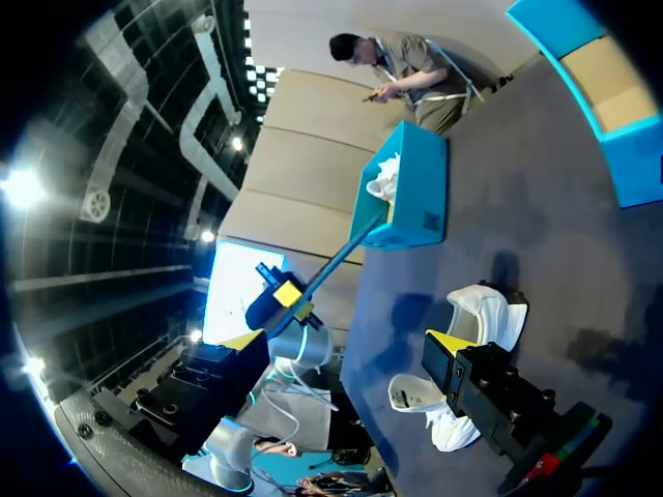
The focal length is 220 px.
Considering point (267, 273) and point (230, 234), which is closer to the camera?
point (267, 273)

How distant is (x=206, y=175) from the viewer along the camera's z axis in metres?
4.201

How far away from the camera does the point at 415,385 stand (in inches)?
10.12

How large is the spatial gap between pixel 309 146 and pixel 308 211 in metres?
0.791

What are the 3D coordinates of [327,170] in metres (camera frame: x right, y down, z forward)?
(-0.212, -0.964, 2.366)

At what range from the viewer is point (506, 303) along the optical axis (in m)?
0.237

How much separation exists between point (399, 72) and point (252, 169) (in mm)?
1901

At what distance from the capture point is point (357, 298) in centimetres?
101.7

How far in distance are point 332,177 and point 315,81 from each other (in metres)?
1.266

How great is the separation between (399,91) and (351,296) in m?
1.830

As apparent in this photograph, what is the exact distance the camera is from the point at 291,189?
2317 mm

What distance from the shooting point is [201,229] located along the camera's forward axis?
464.1 centimetres

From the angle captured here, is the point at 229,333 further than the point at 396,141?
Yes

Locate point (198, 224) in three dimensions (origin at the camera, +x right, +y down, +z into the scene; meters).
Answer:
(-3.703, -0.760, 4.524)

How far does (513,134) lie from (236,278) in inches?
80.02

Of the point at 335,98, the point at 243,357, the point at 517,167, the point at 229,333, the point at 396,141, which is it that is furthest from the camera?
the point at 335,98

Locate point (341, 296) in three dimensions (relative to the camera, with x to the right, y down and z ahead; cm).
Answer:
(-5.0, 42.0, 215.3)

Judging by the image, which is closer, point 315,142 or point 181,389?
point 181,389

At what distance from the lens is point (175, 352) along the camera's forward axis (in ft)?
12.943

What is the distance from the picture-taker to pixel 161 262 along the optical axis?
3.463 meters

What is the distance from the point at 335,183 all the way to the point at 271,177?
72.9 cm

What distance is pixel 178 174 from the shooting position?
3400 millimetres

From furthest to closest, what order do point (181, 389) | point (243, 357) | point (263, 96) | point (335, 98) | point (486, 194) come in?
point (263, 96)
point (335, 98)
point (486, 194)
point (243, 357)
point (181, 389)
